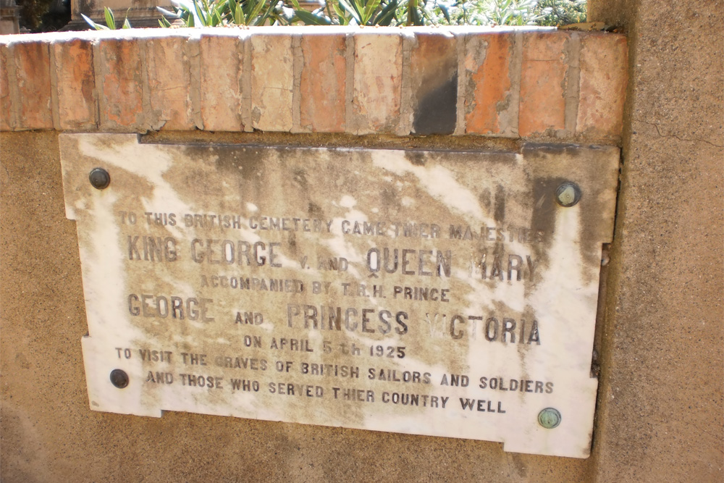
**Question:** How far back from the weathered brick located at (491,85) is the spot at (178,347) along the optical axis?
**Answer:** approximately 5.7 inches

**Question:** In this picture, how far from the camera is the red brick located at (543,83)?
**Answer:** approximately 35.6 inches

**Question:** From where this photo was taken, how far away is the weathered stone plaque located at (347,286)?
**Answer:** approximately 39.2 inches

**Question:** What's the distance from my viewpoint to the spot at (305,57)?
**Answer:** approximately 37.0 inches

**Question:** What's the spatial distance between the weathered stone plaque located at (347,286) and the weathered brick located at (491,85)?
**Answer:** approximately 12.3 inches

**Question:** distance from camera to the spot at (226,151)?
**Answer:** approximately 38.6 inches

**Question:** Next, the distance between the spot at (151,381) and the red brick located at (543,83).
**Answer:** approximately 26.2 inches

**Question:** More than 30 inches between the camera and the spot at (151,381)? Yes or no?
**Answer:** yes

